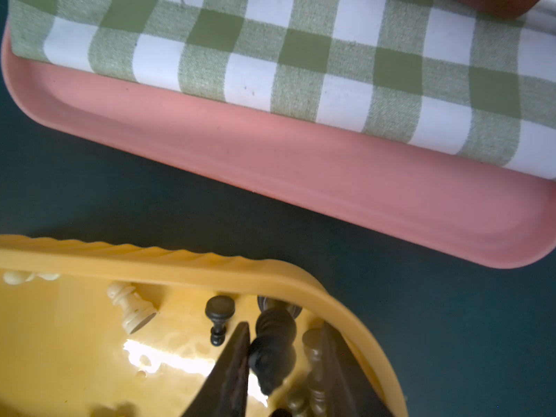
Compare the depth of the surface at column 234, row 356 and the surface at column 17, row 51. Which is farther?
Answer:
the surface at column 17, row 51
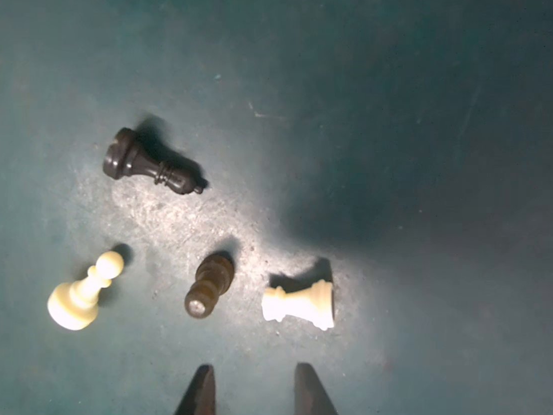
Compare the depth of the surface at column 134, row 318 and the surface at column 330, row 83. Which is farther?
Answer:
the surface at column 134, row 318
